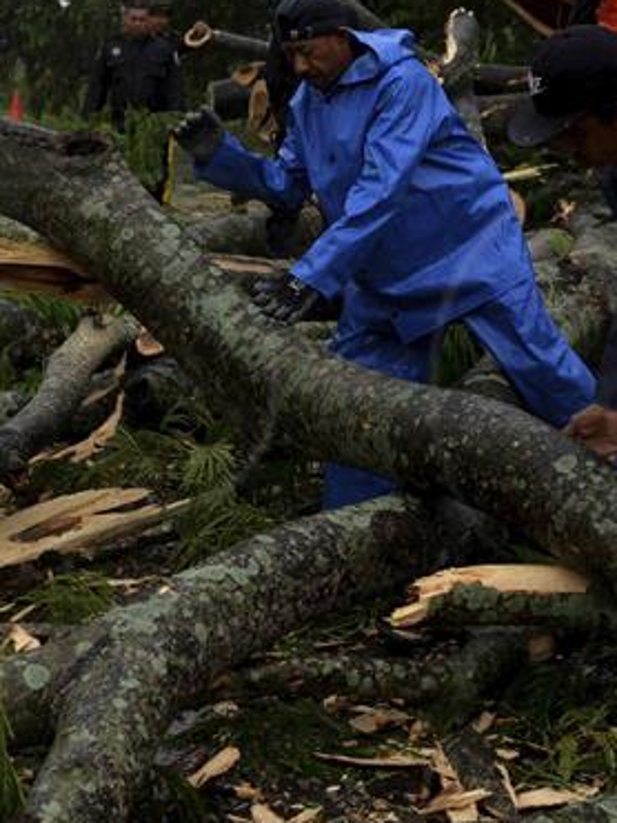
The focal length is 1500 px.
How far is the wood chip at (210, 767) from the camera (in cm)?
327.9
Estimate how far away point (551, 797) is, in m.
3.158
